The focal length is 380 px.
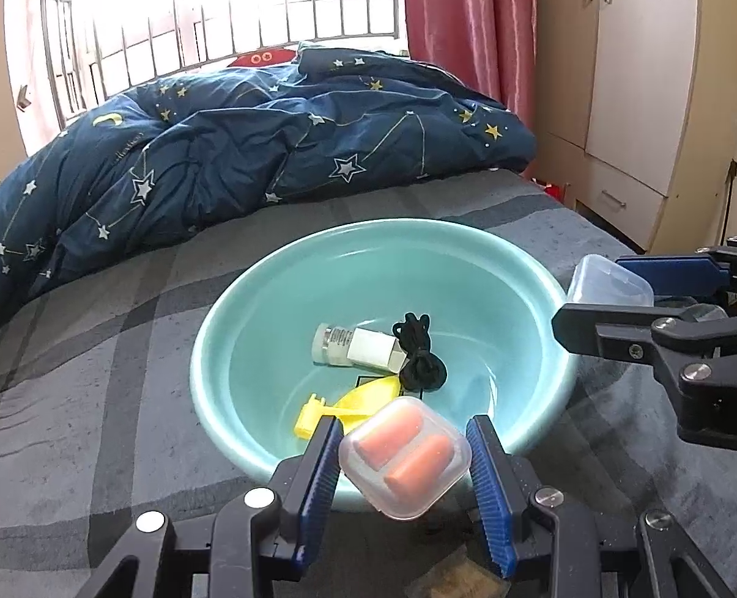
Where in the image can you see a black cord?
(421, 360)

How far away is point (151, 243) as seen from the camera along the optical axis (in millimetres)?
558

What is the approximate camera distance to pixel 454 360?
12.90 inches

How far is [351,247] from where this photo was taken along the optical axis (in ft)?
1.17

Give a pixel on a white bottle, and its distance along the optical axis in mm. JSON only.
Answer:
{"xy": [356, 346], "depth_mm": 322}

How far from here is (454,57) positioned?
1.01 m

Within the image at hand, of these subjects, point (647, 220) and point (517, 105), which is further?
point (517, 105)

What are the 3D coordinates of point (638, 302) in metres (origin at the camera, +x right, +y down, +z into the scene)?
(0.115, -0.001, 0.131)

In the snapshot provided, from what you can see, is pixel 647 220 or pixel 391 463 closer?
pixel 391 463

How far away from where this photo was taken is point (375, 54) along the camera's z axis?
65.4 cm

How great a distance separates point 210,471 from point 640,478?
340 mm

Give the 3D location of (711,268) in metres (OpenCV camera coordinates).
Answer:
(0.142, -0.017, 0.108)

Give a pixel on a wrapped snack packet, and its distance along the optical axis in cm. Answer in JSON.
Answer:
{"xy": [460, 589], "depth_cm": 16.8}

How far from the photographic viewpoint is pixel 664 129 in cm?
70.7

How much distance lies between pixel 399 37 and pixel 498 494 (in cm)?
200.1

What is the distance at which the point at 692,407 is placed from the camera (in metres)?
0.06

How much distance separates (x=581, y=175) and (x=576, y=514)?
52.62 inches

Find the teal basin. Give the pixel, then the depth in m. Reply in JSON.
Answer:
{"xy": [225, 396], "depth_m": 0.235}

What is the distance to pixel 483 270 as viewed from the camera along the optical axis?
12.48 inches

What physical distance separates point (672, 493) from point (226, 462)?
14.02 inches

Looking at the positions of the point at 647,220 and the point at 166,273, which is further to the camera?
the point at 647,220

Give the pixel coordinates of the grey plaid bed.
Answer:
(72,396)
